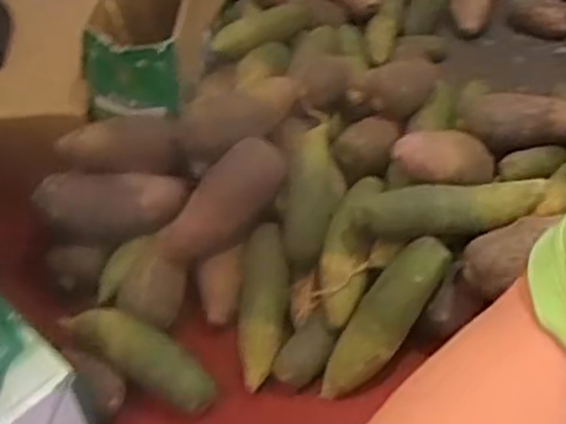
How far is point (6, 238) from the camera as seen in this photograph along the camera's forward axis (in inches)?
39.05

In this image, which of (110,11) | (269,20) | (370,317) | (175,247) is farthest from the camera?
(269,20)

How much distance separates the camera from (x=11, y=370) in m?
0.704

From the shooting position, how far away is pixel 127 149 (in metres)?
0.901

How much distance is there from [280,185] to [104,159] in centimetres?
22.6

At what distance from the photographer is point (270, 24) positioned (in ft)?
3.785

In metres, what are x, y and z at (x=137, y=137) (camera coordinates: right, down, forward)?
(-0.179, -0.092, 0.891)

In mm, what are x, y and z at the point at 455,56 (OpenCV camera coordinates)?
(304, -275, 1271)

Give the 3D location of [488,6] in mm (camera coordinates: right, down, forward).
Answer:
(372, -371, 1304)

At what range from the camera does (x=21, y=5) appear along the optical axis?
1187 millimetres

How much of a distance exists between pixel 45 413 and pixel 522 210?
54.1cm

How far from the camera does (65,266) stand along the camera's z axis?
918 mm

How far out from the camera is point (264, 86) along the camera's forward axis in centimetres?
93.1

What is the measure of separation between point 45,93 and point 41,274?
1.315 feet

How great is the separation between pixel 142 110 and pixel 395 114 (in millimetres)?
333

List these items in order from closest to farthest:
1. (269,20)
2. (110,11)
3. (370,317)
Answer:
(370,317)
(110,11)
(269,20)

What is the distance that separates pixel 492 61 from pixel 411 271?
64.0cm

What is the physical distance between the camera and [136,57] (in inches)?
34.99

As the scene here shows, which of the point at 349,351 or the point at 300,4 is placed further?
the point at 300,4

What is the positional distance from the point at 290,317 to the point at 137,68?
36.0 cm

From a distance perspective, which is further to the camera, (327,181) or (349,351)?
(327,181)

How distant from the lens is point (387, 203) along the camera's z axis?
2.574 ft
